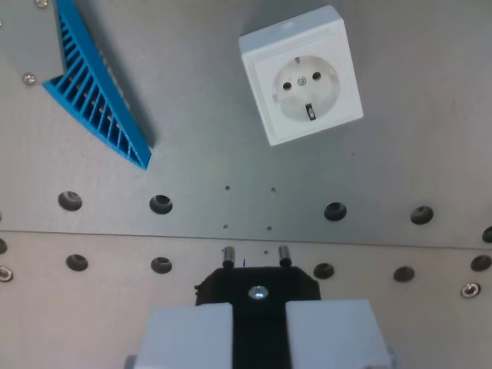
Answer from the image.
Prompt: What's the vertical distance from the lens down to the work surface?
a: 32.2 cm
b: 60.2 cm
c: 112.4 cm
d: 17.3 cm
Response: a

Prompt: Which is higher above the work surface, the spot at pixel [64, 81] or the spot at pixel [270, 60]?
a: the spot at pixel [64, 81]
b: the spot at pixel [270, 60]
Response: b

